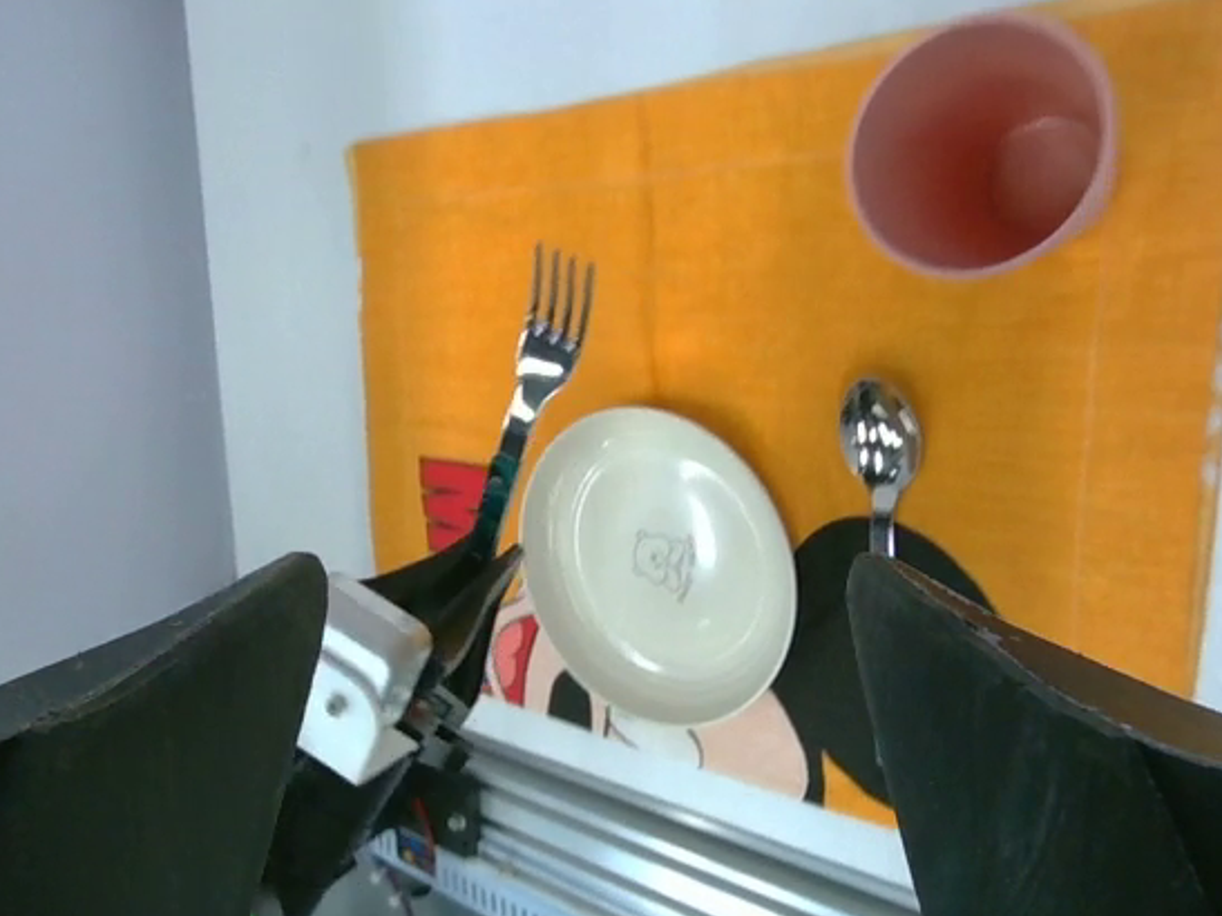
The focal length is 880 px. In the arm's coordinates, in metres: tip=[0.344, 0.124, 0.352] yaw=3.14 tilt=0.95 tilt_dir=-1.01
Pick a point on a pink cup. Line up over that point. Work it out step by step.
Pink cup: at (981, 155)
Spot straight below the gripper: (1008, 423)
Gap right in the image ≈ -0.014 m
Gap up in the image ≈ 0.123 m
Image right, in the arm's axes = (cos(yaw), sin(yaw)) = (cos(3.14), sin(3.14)) = (-1.000, 0.002)
Image up, in the arm's axes = (-sin(yaw), cos(yaw)) = (-0.002, -1.000)
Move = gap right * image right + gap up * image up = -0.014 * (-1.000, 0.002) + 0.123 * (-0.002, -1.000) = (0.014, -0.123) m
Goal = tip + move = (0.344, 0.124) + (0.014, -0.123) = (0.358, 0.001) m
Length of the move = sqrt(0.014^2 + (-0.123)^2) = 0.124 m
Already lined up (within 0.02 m)? 0.124 >= 0.02, so no
